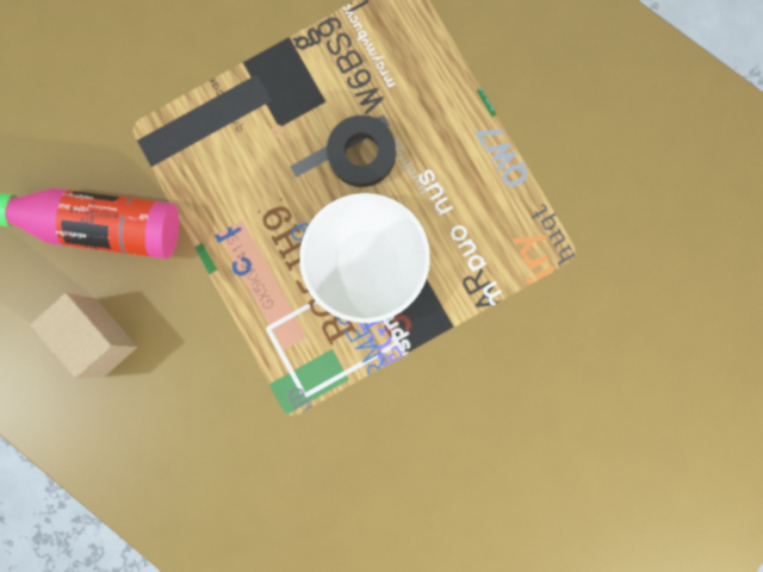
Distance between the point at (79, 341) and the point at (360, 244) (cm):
26.7
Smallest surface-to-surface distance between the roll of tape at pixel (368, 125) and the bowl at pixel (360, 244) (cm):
1.9
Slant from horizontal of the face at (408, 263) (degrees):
36
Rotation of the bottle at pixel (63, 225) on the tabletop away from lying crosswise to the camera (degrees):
8
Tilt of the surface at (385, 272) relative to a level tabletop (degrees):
0
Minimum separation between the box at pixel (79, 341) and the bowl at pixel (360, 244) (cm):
17.4
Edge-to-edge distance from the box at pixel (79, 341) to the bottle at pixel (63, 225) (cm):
4.5
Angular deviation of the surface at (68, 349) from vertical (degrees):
90
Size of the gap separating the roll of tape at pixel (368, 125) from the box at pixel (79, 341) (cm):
25.1
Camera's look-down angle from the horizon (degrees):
85
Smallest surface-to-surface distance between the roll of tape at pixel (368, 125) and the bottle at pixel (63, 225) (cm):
14.9
